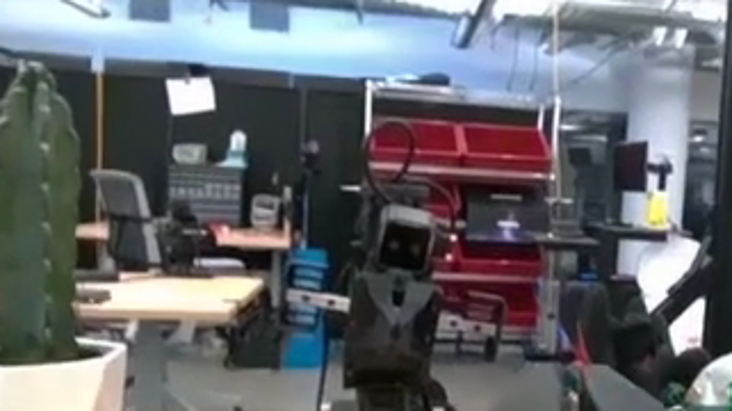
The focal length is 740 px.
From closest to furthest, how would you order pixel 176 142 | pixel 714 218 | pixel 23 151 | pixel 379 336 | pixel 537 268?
1. pixel 379 336
2. pixel 23 151
3. pixel 714 218
4. pixel 537 268
5. pixel 176 142

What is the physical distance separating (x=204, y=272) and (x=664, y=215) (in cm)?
260.5

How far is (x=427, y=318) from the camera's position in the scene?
579 millimetres

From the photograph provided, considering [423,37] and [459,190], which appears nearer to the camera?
[459,190]

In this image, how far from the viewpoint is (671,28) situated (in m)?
5.330

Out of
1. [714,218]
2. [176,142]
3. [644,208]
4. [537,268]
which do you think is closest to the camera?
[714,218]

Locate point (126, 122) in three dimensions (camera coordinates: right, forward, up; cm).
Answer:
(-151.9, 524.5, 52.4)

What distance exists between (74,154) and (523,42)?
5090 millimetres

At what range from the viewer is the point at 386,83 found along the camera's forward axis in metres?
5.019

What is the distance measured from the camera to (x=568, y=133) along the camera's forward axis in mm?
5093

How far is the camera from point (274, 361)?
2192 mm

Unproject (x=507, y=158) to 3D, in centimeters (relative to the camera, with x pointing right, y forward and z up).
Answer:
(92.8, 479.0, 30.5)

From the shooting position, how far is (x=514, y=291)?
15.129 ft

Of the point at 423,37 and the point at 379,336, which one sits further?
the point at 423,37

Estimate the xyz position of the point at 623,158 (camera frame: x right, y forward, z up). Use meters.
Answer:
(1.526, 4.236, 0.285)

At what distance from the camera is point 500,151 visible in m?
4.828

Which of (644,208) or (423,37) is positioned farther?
(423,37)

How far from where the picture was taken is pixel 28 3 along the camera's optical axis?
559.0cm

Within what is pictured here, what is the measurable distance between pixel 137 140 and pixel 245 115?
2.318 ft

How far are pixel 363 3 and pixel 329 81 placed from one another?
799 millimetres

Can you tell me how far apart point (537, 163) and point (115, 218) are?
257.5 cm

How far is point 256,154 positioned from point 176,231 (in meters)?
2.392

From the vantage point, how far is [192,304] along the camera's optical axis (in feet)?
7.116
